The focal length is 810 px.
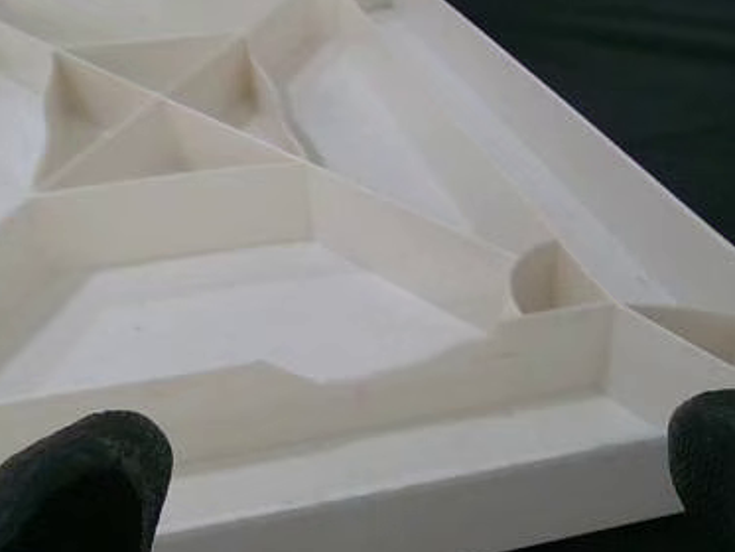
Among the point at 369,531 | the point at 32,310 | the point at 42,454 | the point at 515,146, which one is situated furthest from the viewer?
the point at 515,146

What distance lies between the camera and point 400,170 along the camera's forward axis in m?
0.368

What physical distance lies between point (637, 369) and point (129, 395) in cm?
13.6

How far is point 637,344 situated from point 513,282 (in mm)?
44

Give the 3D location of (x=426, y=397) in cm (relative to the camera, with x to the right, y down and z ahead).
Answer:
(1.6, 3.3, 21.5)

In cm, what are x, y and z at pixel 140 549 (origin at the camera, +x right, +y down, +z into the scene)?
(-2.5, 3.0, 8.6)

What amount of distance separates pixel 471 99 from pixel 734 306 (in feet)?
0.710

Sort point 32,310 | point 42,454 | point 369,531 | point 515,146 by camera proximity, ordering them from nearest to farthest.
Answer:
1. point 42,454
2. point 369,531
3. point 32,310
4. point 515,146

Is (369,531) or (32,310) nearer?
(369,531)

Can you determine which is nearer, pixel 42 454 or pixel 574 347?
pixel 42 454

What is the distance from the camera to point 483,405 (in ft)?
0.728

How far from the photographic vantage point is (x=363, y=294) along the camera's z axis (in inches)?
10.92

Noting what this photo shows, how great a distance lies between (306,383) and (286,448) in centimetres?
2.2

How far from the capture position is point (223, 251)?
0.298 meters

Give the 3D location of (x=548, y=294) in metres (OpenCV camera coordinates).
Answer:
(0.058, 0.006, 0.258)

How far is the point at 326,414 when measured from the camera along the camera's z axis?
20.8cm

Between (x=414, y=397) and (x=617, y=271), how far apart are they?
102 mm

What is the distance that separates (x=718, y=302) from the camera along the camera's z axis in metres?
0.239

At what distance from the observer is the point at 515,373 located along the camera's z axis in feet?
0.721

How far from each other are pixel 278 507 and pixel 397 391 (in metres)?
0.057

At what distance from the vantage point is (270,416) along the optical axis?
0.668 feet

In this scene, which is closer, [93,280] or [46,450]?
[46,450]

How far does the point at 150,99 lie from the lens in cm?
34.8
